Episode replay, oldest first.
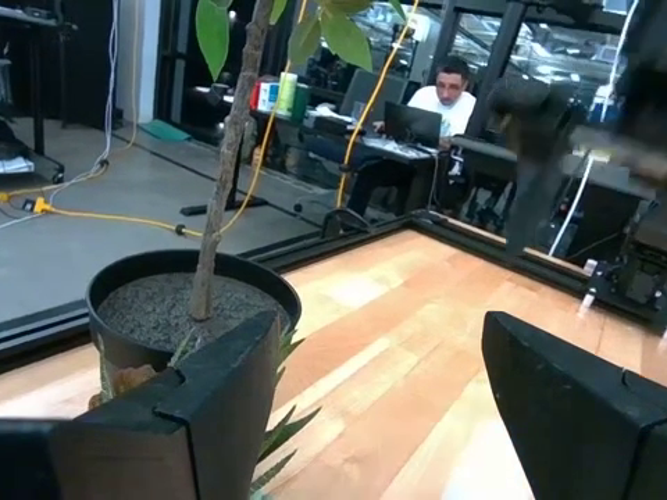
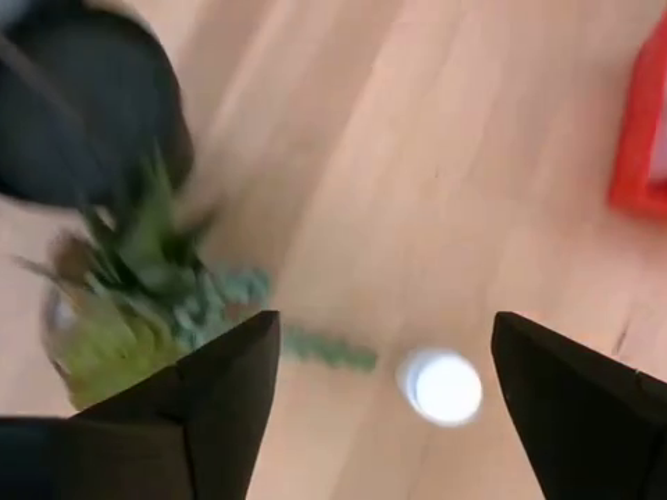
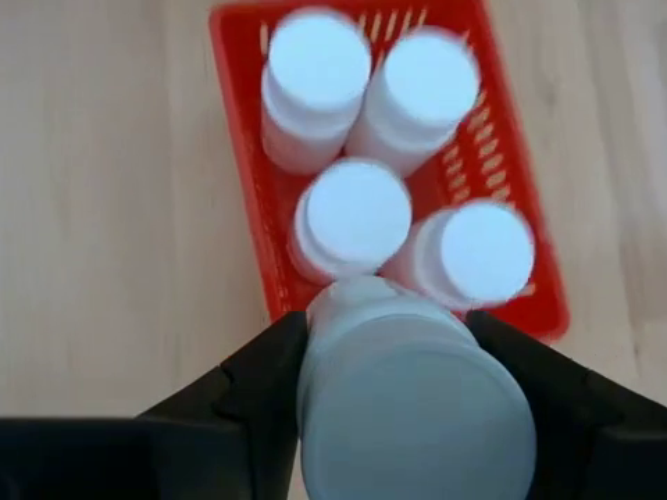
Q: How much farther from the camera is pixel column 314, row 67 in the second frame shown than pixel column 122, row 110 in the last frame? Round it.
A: 12 cm
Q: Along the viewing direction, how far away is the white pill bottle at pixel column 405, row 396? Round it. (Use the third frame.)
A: around 7 cm
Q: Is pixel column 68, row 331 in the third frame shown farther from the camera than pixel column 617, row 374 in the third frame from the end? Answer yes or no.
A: yes
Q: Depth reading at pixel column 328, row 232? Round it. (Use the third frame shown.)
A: around 16 cm
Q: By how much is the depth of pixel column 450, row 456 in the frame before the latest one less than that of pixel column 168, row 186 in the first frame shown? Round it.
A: 238 cm
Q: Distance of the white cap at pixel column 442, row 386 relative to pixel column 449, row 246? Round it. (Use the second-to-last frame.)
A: around 12 cm
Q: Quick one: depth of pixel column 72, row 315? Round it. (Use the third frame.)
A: around 21 cm
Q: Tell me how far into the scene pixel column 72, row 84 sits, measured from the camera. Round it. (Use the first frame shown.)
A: around 303 cm
